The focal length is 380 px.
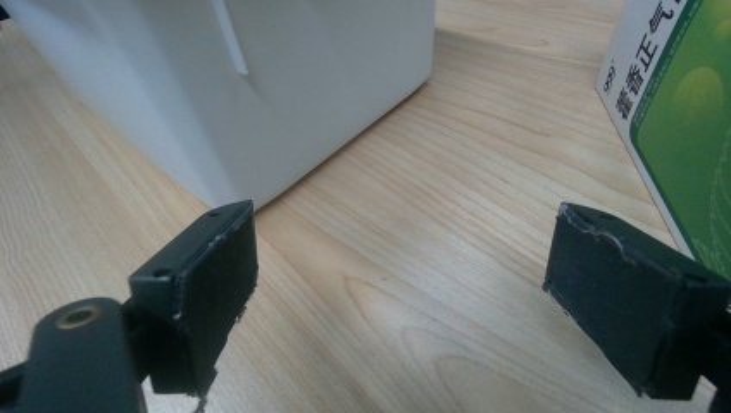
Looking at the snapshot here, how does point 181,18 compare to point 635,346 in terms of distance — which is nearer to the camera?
point 635,346

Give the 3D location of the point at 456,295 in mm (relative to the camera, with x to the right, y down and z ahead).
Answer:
(34, 33, 140)

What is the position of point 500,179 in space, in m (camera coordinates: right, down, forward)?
(0.065, -0.013, 0.178)

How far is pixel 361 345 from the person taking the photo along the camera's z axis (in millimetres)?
132

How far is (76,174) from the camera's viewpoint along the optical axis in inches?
8.50

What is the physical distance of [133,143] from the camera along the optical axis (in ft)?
0.68

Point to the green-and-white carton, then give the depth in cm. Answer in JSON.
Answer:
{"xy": [680, 110], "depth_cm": 14.1}

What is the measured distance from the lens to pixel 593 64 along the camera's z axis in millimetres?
237

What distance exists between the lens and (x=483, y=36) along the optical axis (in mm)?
276

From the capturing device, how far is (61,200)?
202 mm

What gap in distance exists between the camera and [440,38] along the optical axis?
28.2 cm

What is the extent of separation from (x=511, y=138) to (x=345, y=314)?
0.13 meters

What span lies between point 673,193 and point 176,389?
0.584 ft

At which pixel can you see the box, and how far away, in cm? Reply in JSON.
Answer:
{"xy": [259, 85], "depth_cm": 14.3}

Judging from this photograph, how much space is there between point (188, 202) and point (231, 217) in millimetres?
120

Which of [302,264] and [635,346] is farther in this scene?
[302,264]

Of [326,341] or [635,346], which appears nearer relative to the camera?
[635,346]

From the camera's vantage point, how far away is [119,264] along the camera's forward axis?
0.17 metres
